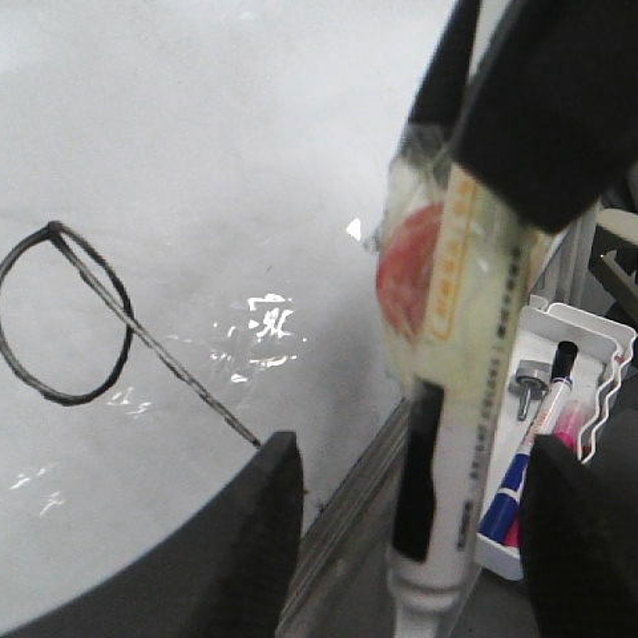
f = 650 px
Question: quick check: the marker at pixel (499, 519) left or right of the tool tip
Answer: To bring the tool in line with the marker at pixel (499, 519), nudge it right.

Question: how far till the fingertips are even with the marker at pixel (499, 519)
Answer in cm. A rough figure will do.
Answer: Measured along the approach axis, the fingertips are short of the marker at pixel (499, 519) by 23cm.

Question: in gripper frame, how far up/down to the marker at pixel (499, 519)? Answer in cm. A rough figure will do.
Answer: In the tool frame, the vertical correction needed to align with the marker at pixel (499, 519) is 20cm down.

